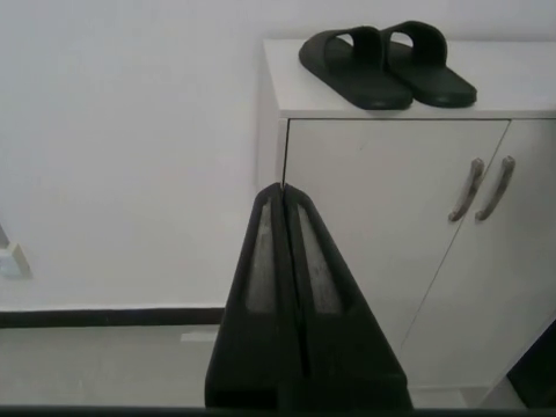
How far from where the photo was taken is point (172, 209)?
0.655m

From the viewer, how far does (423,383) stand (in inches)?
27.09

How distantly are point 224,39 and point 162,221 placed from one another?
0.328 metres

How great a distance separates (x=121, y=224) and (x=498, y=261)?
23.01 inches

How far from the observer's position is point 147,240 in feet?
2.267

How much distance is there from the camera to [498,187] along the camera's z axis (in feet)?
1.318

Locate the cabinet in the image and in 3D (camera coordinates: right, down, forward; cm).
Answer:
[368, 232], at (9.8, 2.6, 42.4)

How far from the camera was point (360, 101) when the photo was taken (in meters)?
0.328

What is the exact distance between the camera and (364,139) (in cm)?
35.0

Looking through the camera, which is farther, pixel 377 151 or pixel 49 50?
pixel 49 50

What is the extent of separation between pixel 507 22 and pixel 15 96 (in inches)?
27.79

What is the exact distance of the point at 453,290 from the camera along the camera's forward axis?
512mm

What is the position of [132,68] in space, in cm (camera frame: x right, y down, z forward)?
(-20.4, -19.4, 51.2)

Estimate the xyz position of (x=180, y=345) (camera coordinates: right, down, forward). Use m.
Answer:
(-0.217, 0.301, 0.810)

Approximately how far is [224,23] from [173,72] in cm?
9.6

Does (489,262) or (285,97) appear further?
(489,262)

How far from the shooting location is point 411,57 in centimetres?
41.9
